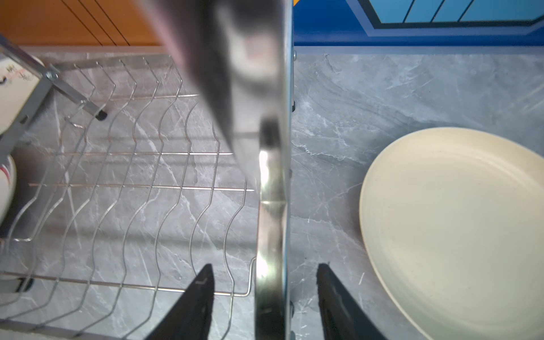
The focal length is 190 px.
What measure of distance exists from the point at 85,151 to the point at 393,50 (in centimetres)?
49.9

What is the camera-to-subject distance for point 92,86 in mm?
350

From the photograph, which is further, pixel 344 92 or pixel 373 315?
pixel 344 92

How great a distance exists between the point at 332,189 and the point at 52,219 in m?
0.371

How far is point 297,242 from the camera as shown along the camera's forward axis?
0.209 m

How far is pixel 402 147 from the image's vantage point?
0.686 feet

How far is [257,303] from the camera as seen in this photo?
0.215ft

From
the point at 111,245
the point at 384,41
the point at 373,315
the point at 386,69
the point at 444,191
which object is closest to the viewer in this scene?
the point at 373,315

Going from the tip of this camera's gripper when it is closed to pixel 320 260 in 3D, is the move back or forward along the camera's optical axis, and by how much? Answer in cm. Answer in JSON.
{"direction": "forward", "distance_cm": 10.5}

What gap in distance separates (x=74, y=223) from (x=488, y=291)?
0.458 meters

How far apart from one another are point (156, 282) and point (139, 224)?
2.73 inches

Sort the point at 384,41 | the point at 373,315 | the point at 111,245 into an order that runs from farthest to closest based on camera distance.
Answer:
1. the point at 384,41
2. the point at 111,245
3. the point at 373,315

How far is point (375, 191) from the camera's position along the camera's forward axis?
202mm

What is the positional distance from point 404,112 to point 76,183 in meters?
0.465

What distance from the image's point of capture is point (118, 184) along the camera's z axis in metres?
0.265

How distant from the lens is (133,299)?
8.20 inches

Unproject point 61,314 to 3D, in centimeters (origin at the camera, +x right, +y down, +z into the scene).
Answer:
(-22.7, 15.6, 21.2)

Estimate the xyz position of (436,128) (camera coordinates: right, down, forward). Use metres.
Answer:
(0.186, -0.037, 0.207)

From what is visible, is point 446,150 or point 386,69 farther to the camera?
point 386,69

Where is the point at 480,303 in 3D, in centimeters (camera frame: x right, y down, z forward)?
(18.9, 11.4, 16.8)

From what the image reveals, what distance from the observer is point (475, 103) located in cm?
24.3

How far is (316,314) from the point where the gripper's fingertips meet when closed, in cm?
13.3

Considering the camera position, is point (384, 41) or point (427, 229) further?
point (384, 41)

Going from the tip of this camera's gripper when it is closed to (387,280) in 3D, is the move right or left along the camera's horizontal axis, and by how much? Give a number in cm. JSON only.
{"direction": "right", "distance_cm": 11.3}

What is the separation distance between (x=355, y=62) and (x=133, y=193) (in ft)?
1.205

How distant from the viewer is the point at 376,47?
12.02 inches

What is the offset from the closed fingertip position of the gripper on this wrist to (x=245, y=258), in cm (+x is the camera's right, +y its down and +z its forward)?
(-2.1, 4.6, 11.5)
